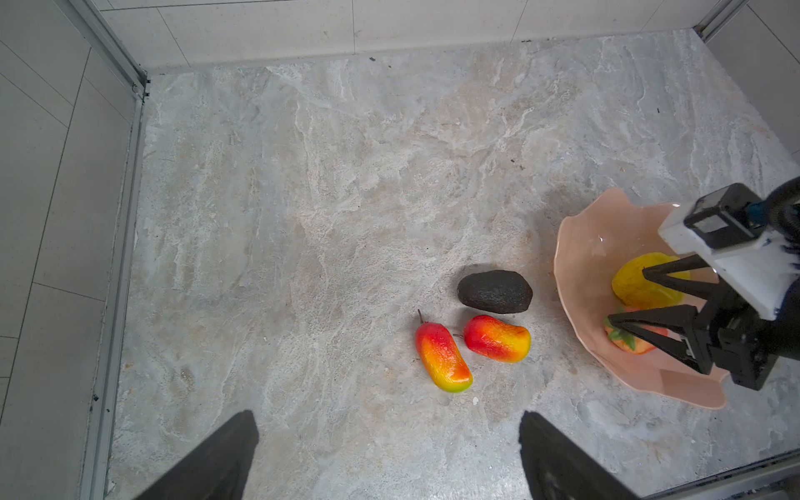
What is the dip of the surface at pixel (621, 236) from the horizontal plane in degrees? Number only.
26
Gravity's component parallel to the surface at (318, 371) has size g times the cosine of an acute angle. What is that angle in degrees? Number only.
90
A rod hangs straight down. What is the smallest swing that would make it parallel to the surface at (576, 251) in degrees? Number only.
56
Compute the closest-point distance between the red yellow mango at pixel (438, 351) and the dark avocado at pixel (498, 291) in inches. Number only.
1.8
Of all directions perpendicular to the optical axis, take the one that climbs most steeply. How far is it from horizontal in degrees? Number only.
22
